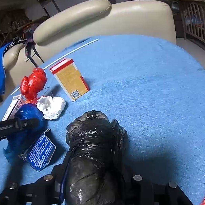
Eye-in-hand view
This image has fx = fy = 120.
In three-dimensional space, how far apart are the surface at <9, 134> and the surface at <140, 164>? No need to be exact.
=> 20 cm.
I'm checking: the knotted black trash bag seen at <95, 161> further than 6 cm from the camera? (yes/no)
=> Yes.
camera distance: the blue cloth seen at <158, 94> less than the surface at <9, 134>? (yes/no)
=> No.
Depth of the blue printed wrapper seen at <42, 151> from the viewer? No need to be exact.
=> 16 cm.
